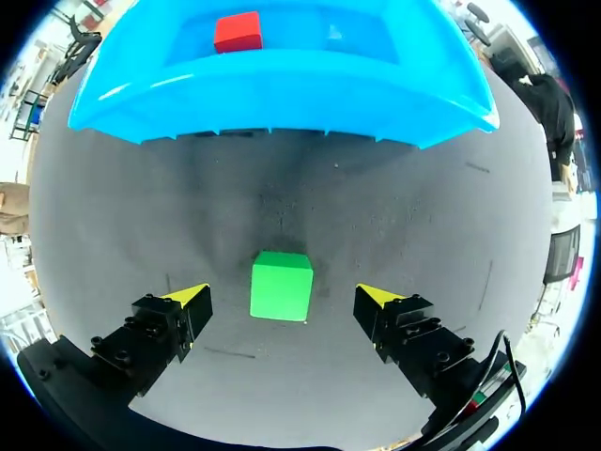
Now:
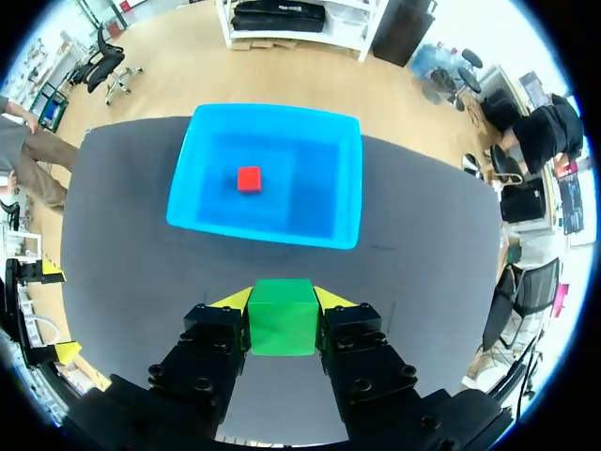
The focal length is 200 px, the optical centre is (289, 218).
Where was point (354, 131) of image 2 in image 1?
out of view
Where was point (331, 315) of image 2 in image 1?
on the gripper
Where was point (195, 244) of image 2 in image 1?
[140, 181]
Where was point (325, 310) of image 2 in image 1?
on the gripper
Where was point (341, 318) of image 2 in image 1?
on the gripper
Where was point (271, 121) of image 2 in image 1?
out of view
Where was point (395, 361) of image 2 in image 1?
on the gripper
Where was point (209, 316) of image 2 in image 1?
on the gripper
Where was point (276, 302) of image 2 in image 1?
moved
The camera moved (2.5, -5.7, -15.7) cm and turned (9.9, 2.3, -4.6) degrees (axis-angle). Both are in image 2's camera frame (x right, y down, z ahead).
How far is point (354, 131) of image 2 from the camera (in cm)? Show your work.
Same point in image 1: out of view, so can't triangulate
Depth by eye ≈ 22.8 cm
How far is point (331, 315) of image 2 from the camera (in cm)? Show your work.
Same point in image 1: it moves with the camera, so can't triangulate
Depth by eye ≈ 8.1 cm
